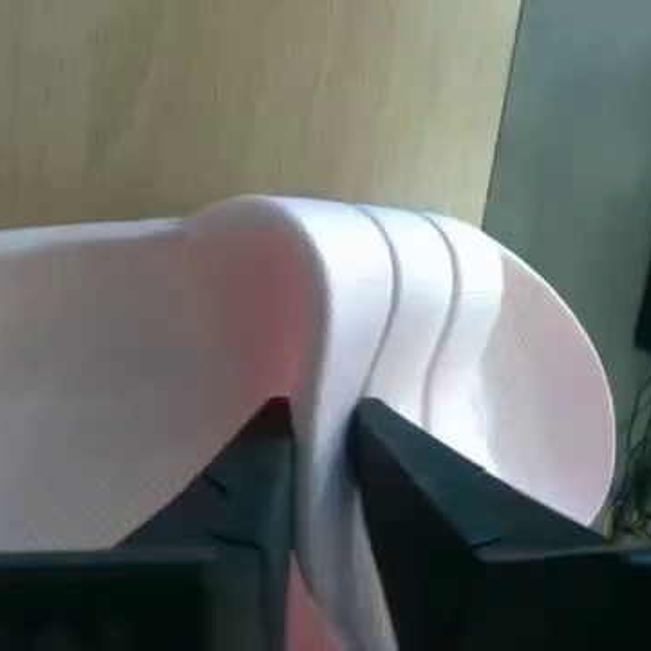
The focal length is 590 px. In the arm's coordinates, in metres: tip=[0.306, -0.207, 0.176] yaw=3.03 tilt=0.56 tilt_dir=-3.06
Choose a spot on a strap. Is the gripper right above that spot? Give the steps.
Strap: at (320, 344)
Going straight down, the gripper lands at: (261, 379)
Error right in the picture ≈ -0.004 m
Error up in the picture ≈ 0.017 m
Picture right, in the arm's axes = (cos(yaw), sin(yaw)) = (cos(3.03), sin(3.03)) = (-0.994, 0.111)
Picture up, in the arm's axes = (-sin(yaw), cos(yaw)) = (-0.111, -0.994)
Move = error right * picture right + error up * picture up = -0.004 * (-0.994, 0.111) + 0.017 * (-0.111, -0.994) = (0.002, -0.017) m
Target = tip + move = (0.306, -0.207) + (0.002, -0.017) = (0.308, -0.224) m
Length of the move = sqrt(0.002^2 + (-0.017)^2) = 0.017 m
Lined up (within 0.02 m)? 0.017 < 0.02, so yes
